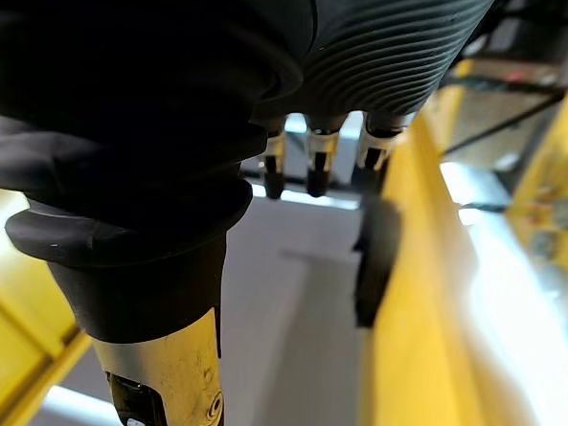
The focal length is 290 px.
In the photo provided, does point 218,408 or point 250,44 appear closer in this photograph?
point 250,44

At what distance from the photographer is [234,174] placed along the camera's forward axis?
0.242 ft

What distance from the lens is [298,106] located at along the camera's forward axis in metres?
0.106

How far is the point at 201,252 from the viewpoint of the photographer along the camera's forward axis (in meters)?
0.069

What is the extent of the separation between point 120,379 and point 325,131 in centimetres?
13.4

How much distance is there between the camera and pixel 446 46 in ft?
0.289

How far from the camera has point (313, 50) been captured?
83 millimetres

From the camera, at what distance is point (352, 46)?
0.085m

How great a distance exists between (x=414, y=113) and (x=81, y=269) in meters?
0.124

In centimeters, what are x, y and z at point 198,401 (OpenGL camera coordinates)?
(-2.6, -5.8, -8.5)

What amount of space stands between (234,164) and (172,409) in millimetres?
74

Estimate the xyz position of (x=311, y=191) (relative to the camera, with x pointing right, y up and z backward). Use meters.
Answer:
(0.019, 0.014, -0.202)

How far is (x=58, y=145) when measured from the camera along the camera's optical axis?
51 mm

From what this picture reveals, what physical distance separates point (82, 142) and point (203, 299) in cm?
4.5

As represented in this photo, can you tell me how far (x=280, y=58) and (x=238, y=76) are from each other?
0.011 metres

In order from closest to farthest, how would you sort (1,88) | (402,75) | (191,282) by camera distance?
(1,88), (191,282), (402,75)

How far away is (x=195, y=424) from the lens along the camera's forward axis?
87 millimetres

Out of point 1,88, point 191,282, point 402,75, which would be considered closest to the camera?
point 1,88

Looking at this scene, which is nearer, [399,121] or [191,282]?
[191,282]

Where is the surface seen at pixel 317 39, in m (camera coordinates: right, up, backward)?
(0.009, 0.045, -0.079)

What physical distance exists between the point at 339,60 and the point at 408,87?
0.091 feet

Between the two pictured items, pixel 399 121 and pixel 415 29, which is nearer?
pixel 415 29

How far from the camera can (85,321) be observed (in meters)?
0.066
